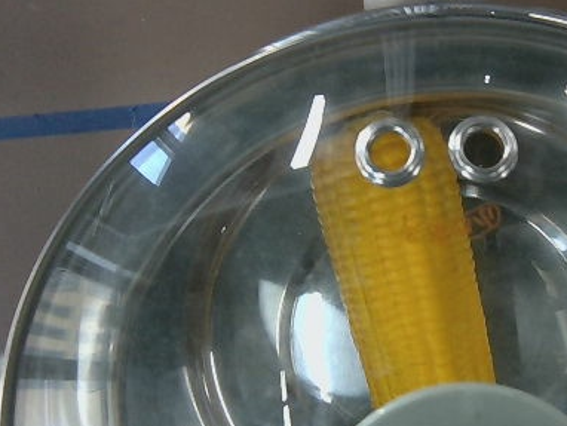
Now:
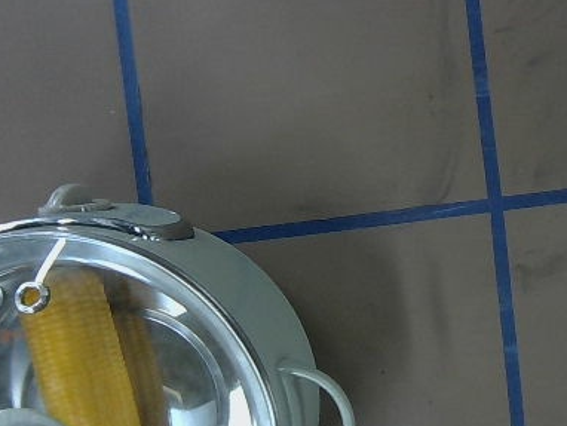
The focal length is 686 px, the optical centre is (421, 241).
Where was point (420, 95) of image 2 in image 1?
out of view
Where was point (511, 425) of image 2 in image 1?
out of view
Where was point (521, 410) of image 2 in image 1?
out of view
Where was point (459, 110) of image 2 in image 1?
out of view
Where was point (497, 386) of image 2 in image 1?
out of view
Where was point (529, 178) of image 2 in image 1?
out of view
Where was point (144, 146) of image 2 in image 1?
out of view
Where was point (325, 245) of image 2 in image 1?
out of view
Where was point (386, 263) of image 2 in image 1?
out of view
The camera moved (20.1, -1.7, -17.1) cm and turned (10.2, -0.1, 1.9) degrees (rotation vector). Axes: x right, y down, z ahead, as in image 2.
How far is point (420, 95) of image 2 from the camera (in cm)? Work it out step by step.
In image 1: out of view, so can't triangulate
Estimated depth ~ 47.6 cm
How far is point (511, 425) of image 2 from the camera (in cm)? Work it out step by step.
In image 1: out of view, so can't triangulate
Estimated depth ~ 49.0 cm
